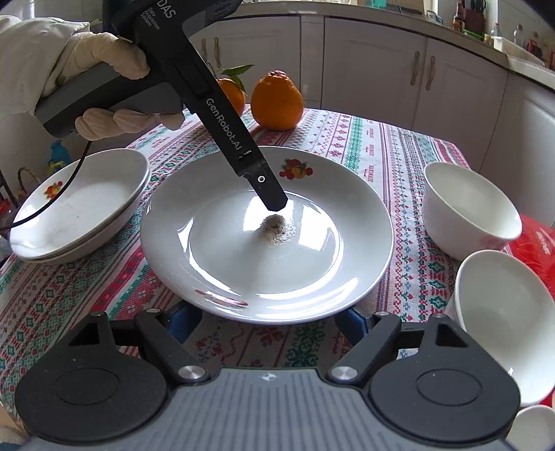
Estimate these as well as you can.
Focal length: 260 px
Assess if pixel column 237, row 73 is at a larger distance from the camera than pixel column 275, row 233. Yes or no?
yes
Assess if pixel column 344, row 54 is at a larger distance from the camera than pixel column 230, row 188. Yes or no?
yes
Assess if pixel column 434, row 278 is at a larger distance from the camera than pixel column 134, row 183. Yes or no?
no
How far does the camera sit from pixel column 120, row 49? No need to be exact.
approximately 12 cm
how far between pixel column 344, row 54 and pixel column 230, row 188
No need to be exact.
approximately 89 cm
